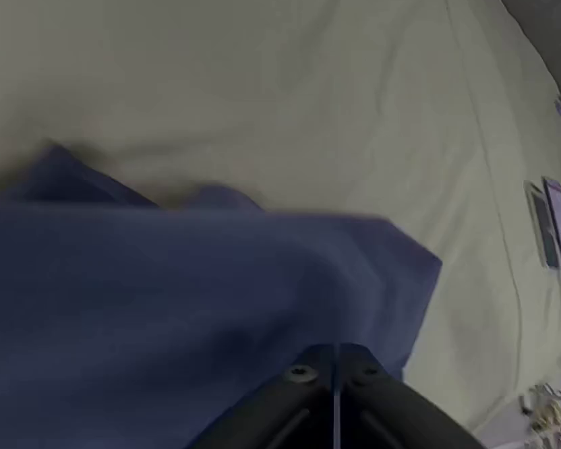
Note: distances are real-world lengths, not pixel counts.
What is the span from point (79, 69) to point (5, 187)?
0.221 feet

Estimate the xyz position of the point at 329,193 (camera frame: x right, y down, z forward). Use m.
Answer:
(0.033, -0.021, 0.256)

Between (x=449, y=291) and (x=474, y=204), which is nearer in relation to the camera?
(x=449, y=291)

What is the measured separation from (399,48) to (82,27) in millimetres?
348

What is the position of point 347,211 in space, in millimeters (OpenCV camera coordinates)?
(46, -9, 263)

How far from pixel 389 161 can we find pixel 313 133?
87 mm

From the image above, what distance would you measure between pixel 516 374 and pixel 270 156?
0.345 metres

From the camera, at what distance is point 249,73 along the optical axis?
0.788 ft

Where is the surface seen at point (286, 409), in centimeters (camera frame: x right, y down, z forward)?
(0.0, 4.2, 8.1)

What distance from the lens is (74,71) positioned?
0.545 ft

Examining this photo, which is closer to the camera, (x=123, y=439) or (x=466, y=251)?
(x=123, y=439)

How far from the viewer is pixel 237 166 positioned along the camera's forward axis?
0.214 meters

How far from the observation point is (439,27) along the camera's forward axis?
1.683 feet

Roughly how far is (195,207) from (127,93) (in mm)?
71

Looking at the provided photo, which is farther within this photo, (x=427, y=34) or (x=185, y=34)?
(x=427, y=34)

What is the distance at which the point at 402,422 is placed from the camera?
0.235ft

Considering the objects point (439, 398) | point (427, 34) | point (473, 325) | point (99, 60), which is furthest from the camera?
point (427, 34)

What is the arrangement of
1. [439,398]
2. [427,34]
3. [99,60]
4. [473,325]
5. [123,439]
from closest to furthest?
[123,439] → [99,60] → [439,398] → [473,325] → [427,34]

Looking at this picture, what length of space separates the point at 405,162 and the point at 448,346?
0.551 feet

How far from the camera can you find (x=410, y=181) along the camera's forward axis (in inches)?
12.88

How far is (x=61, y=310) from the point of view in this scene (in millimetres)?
136

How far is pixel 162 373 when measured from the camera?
15.2cm

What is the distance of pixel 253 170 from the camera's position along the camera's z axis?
0.221 m
